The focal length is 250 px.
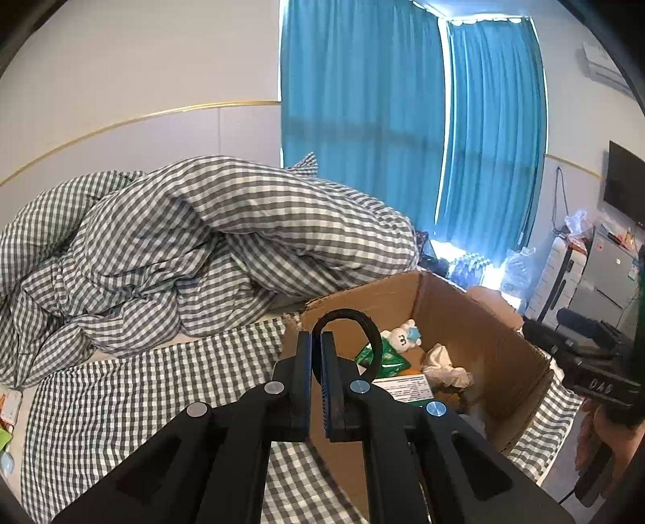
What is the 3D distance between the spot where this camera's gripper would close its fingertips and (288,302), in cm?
41.1

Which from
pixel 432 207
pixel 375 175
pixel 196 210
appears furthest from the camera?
pixel 432 207

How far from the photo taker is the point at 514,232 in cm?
153.1

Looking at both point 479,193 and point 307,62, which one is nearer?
point 307,62

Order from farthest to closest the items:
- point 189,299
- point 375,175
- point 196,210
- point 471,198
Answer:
1. point 471,198
2. point 375,175
3. point 189,299
4. point 196,210

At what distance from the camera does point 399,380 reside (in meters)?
0.278

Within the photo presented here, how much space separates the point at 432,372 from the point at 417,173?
1.964 metres

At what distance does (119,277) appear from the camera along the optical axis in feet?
1.206

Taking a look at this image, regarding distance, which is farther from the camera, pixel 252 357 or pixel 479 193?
pixel 479 193

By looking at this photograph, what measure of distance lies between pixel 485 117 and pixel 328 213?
2191 millimetres

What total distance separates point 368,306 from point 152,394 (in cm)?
41.7

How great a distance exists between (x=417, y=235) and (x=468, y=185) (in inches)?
28.38

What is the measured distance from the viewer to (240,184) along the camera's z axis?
1.126ft

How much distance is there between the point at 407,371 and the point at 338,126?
149.4 centimetres

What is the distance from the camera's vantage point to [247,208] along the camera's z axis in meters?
0.357

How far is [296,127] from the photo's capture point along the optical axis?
1.259m

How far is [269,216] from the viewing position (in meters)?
0.354

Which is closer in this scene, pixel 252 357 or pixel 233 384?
pixel 233 384

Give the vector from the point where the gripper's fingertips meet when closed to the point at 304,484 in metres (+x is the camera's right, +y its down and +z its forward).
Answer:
(-0.011, 0.237, 0.111)

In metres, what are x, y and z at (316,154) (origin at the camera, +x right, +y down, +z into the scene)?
(0.021, -0.750, 1.405)

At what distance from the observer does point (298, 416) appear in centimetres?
6.8

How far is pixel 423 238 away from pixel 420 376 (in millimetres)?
1945

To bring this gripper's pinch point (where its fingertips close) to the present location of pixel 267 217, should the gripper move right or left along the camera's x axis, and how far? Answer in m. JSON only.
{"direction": "left", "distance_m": 0.068}

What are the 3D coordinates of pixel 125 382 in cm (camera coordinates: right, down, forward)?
(-36.6, 20.8, 35.1)

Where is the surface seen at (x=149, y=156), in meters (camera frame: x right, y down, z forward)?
(-0.807, -0.589, 0.930)

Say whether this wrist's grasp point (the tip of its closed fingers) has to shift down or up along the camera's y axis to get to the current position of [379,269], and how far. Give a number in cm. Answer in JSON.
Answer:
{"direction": "up", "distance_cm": 4.6}

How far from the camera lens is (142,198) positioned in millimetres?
329
